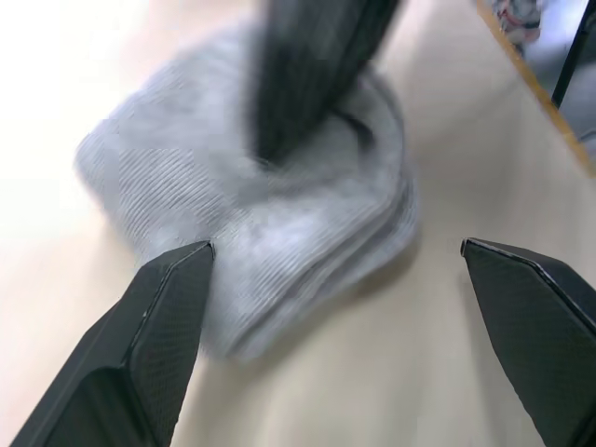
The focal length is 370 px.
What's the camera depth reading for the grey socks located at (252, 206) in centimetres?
~11.1cm
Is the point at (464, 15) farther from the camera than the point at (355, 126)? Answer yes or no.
yes
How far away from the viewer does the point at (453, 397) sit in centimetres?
~9.6cm
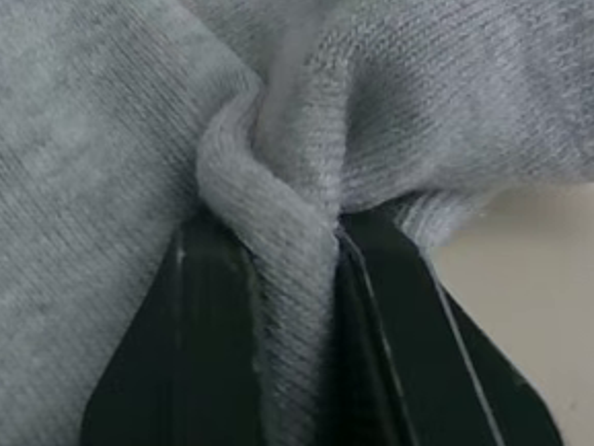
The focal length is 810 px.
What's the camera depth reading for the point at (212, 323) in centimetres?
~6.7cm
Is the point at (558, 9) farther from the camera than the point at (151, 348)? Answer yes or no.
yes
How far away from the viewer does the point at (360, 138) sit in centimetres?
~8.6cm
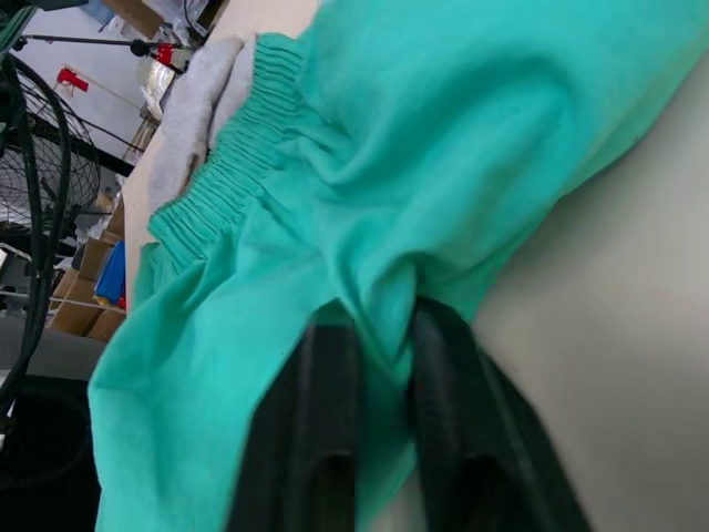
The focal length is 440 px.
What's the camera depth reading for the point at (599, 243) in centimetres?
~8.8cm
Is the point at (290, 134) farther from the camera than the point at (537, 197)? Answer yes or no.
yes
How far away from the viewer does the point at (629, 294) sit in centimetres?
~8.4cm
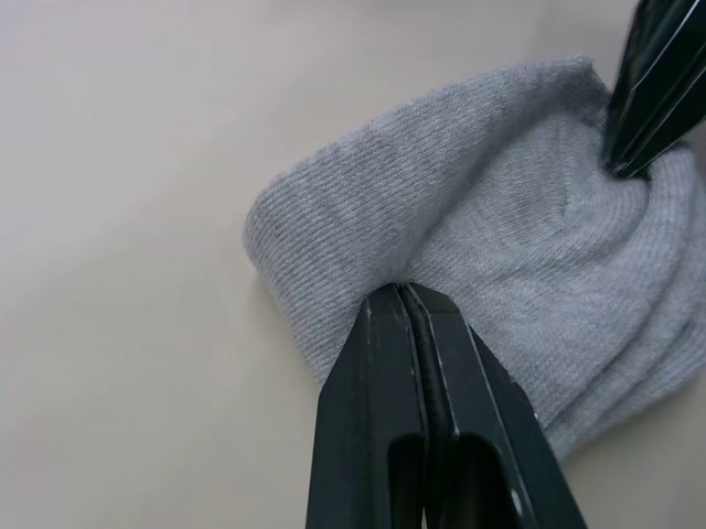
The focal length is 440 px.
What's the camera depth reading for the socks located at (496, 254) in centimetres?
~10.5cm
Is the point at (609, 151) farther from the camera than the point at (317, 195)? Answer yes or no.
yes
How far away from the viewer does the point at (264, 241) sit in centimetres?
~8.9cm
